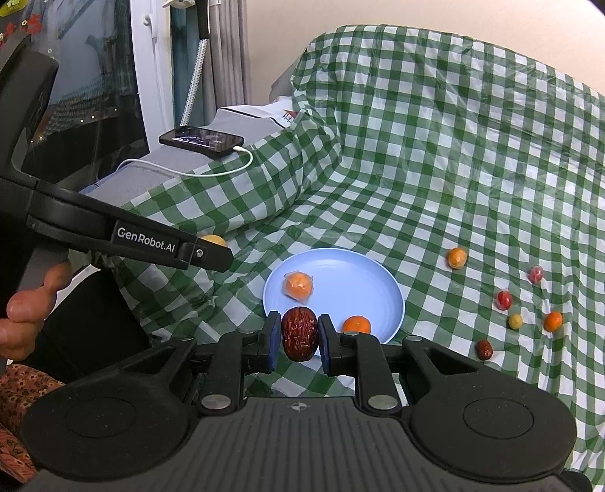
I'd like the distance from the camera to the dark date at pixel <484, 349>.
A) 0.316m
B) 0.189m
C) 0.526m
D) 0.113m
A

In this picture, how far from the camera is the wrinkled red date at pixel <300, 326>?
A) 0.122m
B) 0.236m
A

What's the depth of the surface at <141, 172> in this frame?
A) 0.188m
B) 0.378m
B

